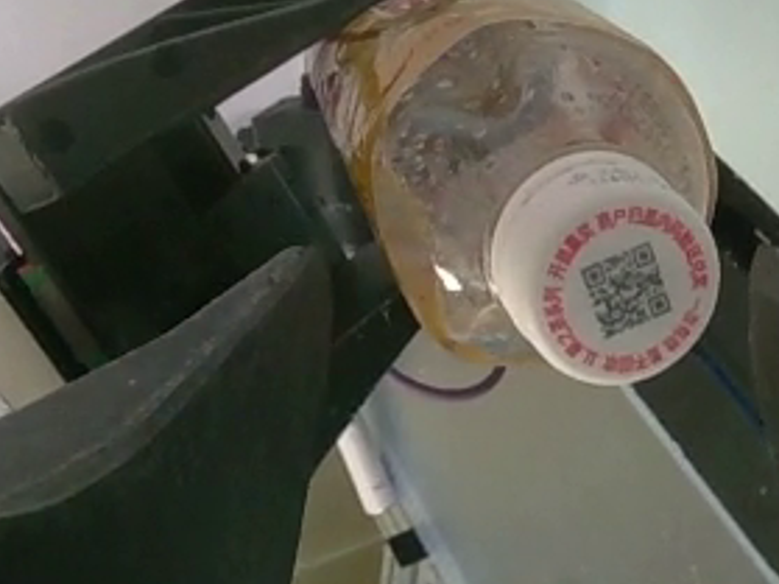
Determine whether the white cap at 601,261 is narrower than 0.02m. (yes/no)
Answer:
no
